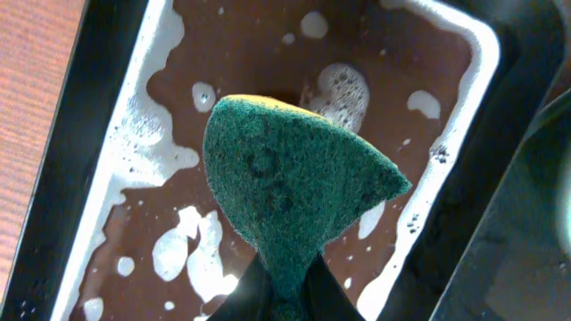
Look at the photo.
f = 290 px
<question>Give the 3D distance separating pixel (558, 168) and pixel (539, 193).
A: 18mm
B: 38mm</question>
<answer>A</answer>
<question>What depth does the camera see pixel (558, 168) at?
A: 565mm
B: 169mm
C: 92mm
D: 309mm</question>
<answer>B</answer>
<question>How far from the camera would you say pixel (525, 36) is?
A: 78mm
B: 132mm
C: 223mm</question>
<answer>B</answer>
